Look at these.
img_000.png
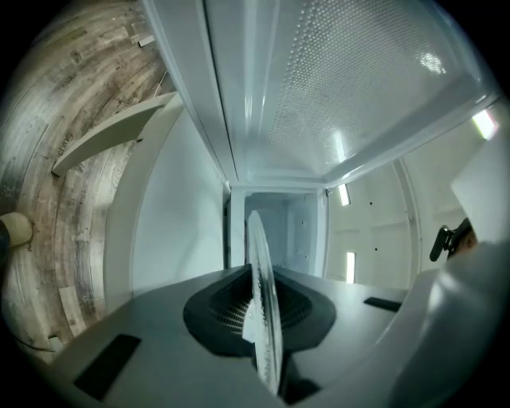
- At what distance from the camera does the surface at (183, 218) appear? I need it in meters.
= 0.115
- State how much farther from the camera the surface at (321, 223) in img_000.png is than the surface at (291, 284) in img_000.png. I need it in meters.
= 0.197
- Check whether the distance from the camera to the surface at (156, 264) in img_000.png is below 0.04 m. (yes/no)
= No.
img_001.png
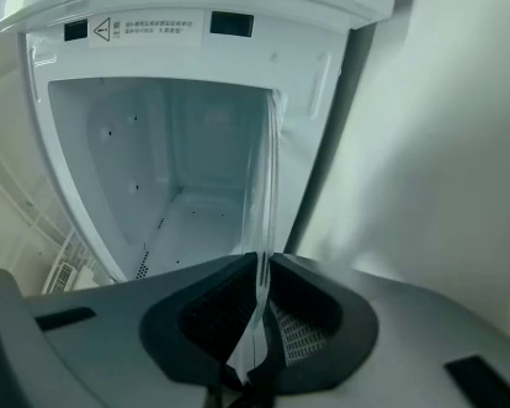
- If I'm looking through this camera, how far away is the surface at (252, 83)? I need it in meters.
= 0.089
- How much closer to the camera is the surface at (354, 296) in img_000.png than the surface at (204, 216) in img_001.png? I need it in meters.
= 0.370
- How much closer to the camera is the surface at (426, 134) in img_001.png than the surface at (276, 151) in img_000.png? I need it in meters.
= 0.085
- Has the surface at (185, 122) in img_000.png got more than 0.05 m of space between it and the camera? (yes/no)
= Yes.
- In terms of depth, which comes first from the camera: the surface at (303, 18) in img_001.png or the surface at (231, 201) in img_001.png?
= surface at (303, 18) in img_001.png
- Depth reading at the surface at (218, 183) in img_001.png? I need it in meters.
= 0.433
